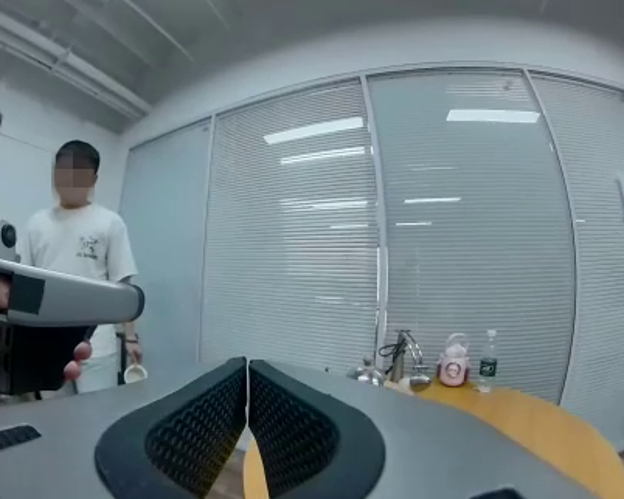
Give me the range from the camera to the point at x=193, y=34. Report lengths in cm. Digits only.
169
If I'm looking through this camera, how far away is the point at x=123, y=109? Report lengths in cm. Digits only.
151
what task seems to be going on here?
unclear, the gripper is closed and empty
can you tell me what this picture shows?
a black two-fingered gripper points toward a wooden table with a pink container, a clear bottle and some metallic items, while a person in a white t-shirt stands on the left in front of glass panels with blinds.
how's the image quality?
it's a bit soft and low-res with wide-angle distortion, but the room is evenly lit.
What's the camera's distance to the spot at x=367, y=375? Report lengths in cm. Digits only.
54
